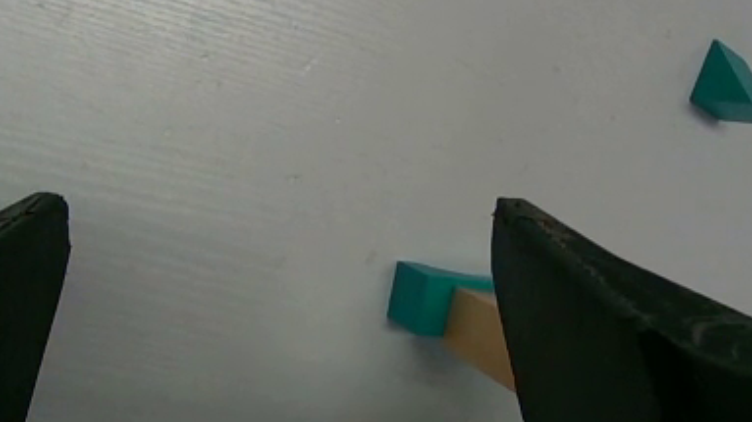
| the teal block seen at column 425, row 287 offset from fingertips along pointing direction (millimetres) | 64 |
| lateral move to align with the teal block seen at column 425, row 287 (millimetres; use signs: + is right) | +53 |
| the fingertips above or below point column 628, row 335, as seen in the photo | above |
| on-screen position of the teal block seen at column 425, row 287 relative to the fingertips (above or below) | below |
